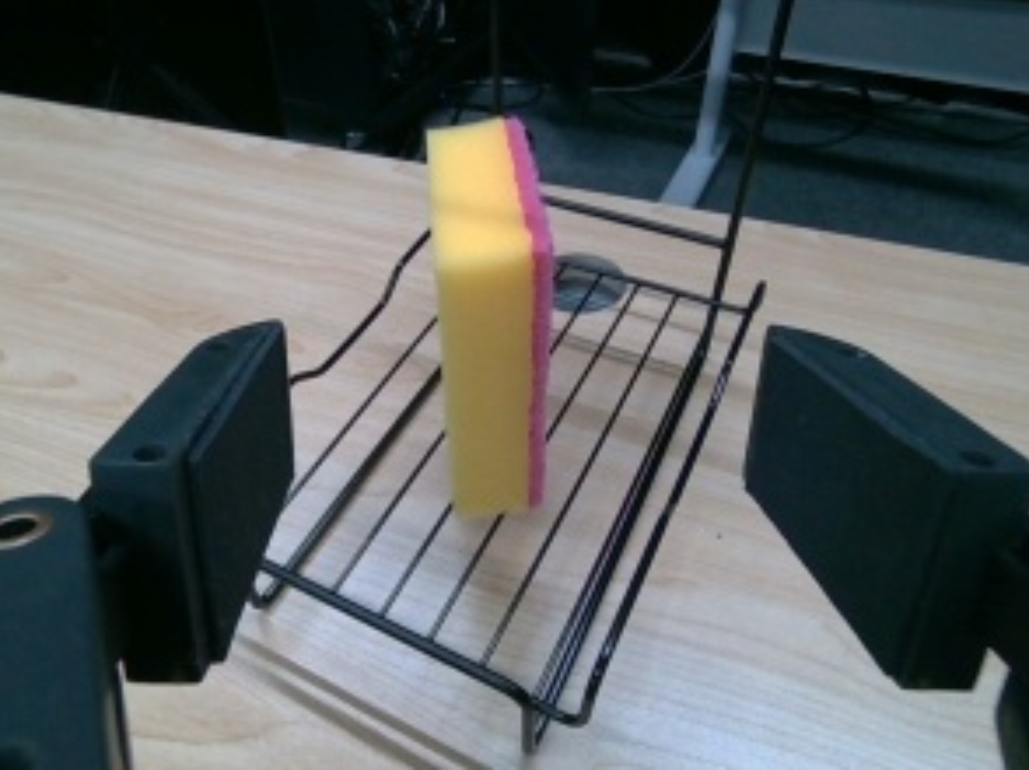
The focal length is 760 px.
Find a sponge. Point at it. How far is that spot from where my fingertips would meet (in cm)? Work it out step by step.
Where the fingertips would meet: at (517, 394), depth ≈ 11.2 cm
Sponge: at (488, 313), depth ≈ 19.6 cm
Ahead = object depth - fingertip depth = 19.6 - 11.2 = 8.4 cm
Right of the fingertips ≈ -0.1 cm
Down from the fingertips ≈ -1.6 cm
Distance = √(ahead² + right² + down²) = √(8.4² + (-0.1)² + (-1.6)²) = 8.6 cm
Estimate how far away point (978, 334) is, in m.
0.350
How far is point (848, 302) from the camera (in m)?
0.372
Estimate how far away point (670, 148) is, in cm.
170.2
